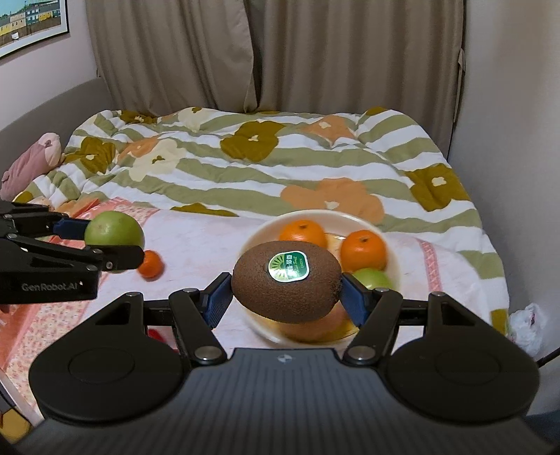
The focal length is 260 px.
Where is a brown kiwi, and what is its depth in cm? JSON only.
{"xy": [287, 285], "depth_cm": 11.7}
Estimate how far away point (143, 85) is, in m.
1.332
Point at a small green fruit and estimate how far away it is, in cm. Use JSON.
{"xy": [373, 278], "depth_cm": 23.7}
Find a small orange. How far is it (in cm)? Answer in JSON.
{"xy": [151, 264], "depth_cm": 31.3}
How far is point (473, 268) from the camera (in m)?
0.285
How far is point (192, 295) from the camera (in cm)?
9.7
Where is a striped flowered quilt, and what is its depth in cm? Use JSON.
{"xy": [252, 165], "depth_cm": 89.5}
